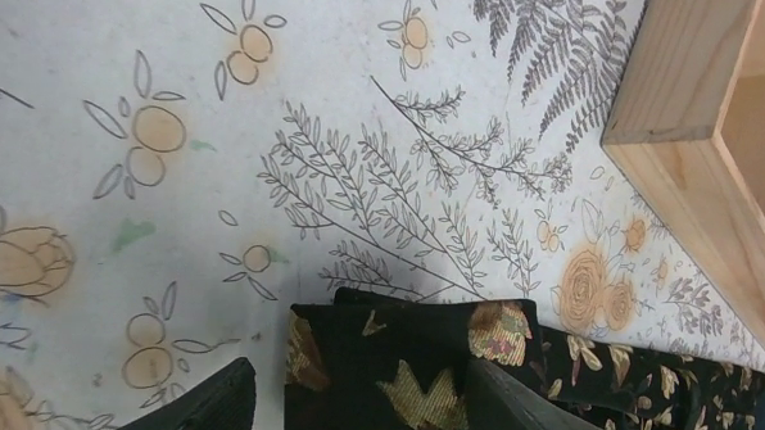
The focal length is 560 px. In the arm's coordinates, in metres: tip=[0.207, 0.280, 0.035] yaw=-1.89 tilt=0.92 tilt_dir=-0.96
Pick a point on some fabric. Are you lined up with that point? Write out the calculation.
Fabric: at (380, 349)
Spot straight below the gripper: (349, 362)
Error right in the image ≈ 0.008 m
Error up in the image ≈ 0.004 m
Image right, in the arm's axes = (cos(yaw), sin(yaw)) = (cos(-1.89), sin(-1.89)) = (-0.314, -0.949)
Image up, in the arm's axes = (-sin(yaw), cos(yaw)) = (0.949, -0.314)
Move = error right × image right + error up × image up = 0.008 × (-0.314, -0.949) + 0.004 × (0.949, -0.314) = (0.001, -0.009) m
New position = tip + move = (0.207, 0.280) + (0.001, -0.009) = (0.208, 0.271) m
Length of the move = √(0.001² + (-0.009)²) = 0.009 m
Lined up (within 0.02 m)? 0.009 < 0.02, so yes
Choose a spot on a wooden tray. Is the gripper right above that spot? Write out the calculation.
Wooden tray: at (750, 139)
Spot straight below the gripper: (349, 362)
Error right in the image ≈ 0.298 m
Error up in the image ≈ 0.079 m
Image right, in the arm's axes = (cos(yaw), sin(yaw)) = (cos(-1.89), sin(-1.89)) = (-0.314, -0.949)
Image up, in the arm's axes = (-sin(yaw), cos(yaw)) = (0.949, -0.314)
Move = error right × image right + error up × image up = 0.298 × (-0.314, -0.949) + 0.079 × (0.949, -0.314) = (-0.019, -0.308) m
New position = tip + move = (0.207, 0.280) + (-0.019, -0.308) = (0.188, -0.028) m
Length of the move = √((-0.019)² + (-0.308)²) = 0.309 m
Lined up (within 0.02 m)? 0.309 ≥ 0.02, so no
